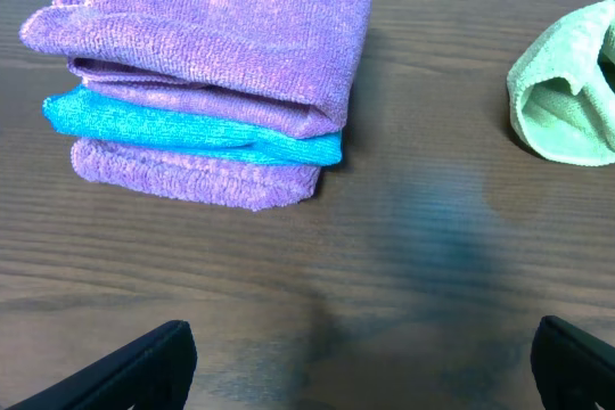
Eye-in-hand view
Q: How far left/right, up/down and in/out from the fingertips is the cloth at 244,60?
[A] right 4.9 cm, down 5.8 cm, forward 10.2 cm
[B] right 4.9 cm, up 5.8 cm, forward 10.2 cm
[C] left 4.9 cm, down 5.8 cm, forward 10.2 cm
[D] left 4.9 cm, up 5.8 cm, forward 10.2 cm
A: D
